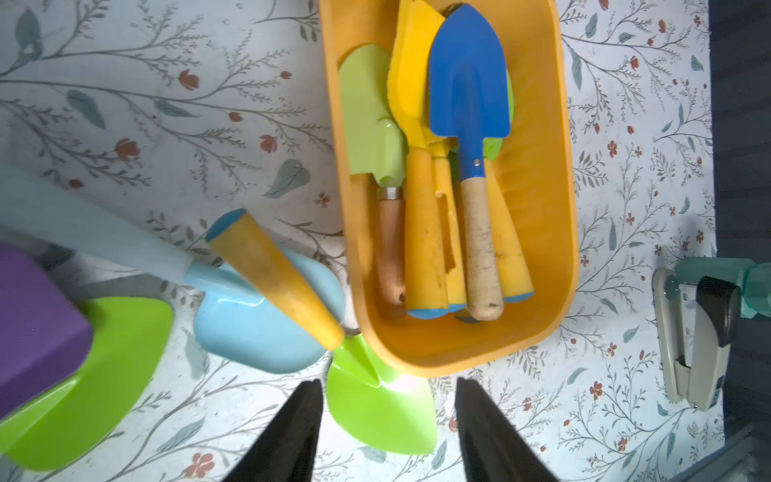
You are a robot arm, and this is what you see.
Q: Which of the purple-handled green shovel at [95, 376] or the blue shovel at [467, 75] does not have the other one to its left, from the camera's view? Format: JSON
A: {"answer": "the purple-handled green shovel"}
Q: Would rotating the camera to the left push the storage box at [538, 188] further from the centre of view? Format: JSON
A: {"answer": "yes"}
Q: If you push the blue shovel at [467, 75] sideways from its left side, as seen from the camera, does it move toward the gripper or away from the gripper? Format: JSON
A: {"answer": "away from the gripper"}
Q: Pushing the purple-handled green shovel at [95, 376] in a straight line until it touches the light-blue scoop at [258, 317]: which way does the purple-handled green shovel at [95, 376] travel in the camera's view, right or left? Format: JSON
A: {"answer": "right"}
